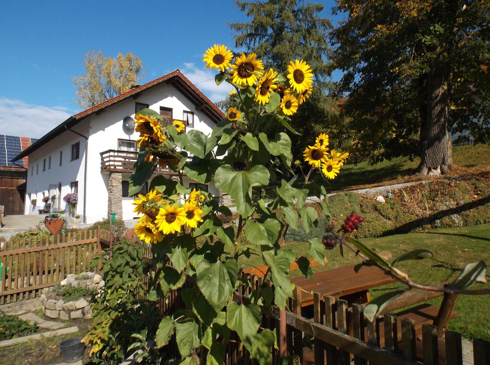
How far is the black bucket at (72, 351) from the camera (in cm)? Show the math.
Edges: (59, 347), (85, 347)
Physical size ~ 30.5 cm
Size in pixels = 85 - 59 = 26 px
Focal length ~ 340 px
Distance from the camera = focal length * physical size / size in pixels = 340 * 30.5 / 26 = 398.8 cm
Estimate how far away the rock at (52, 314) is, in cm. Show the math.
Edges: (43, 312), (59, 315)
Physical size ~ 25.1 cm
Size in pixels = sqrt((59 - 43)**2 + (315 - 312)**2) = 16 px
Distance from the camera = focal length * physical size / size in pixels = 340 * 25.1 / 16 = 533.4 cm
